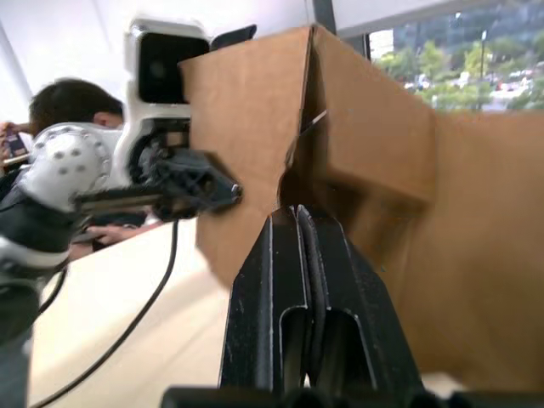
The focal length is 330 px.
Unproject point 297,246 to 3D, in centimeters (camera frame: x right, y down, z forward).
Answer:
(0.5, 1.0, 7.1)

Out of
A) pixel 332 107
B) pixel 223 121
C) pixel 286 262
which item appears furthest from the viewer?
pixel 223 121

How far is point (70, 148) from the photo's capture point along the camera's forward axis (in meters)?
0.239

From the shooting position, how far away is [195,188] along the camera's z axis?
158 mm

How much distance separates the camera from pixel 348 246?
0.072 m

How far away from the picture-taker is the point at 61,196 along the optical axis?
0.800 feet

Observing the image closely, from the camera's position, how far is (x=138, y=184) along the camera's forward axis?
19.4 cm

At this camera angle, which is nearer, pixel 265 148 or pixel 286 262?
pixel 286 262

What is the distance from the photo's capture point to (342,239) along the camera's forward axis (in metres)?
0.074

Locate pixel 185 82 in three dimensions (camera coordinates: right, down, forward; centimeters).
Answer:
(-4.7, -6.5, 18.2)

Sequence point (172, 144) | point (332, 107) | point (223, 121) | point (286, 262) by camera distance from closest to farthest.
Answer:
1. point (286, 262)
2. point (332, 107)
3. point (223, 121)
4. point (172, 144)

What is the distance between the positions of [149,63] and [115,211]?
8.2 cm

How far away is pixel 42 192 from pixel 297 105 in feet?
0.749

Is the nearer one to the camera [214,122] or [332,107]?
[332,107]

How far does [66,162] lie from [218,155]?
0.153 meters

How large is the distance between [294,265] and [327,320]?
0.48 inches

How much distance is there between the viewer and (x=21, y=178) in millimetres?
250

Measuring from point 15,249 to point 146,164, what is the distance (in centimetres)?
13.8

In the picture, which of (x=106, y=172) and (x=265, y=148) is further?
(x=106, y=172)

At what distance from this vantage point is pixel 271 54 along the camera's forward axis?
0.338 ft

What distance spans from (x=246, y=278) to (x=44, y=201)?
0.241 meters

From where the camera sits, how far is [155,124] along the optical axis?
0.191 meters

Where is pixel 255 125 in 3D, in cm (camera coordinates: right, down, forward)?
(-0.6, -2.6, 11.6)
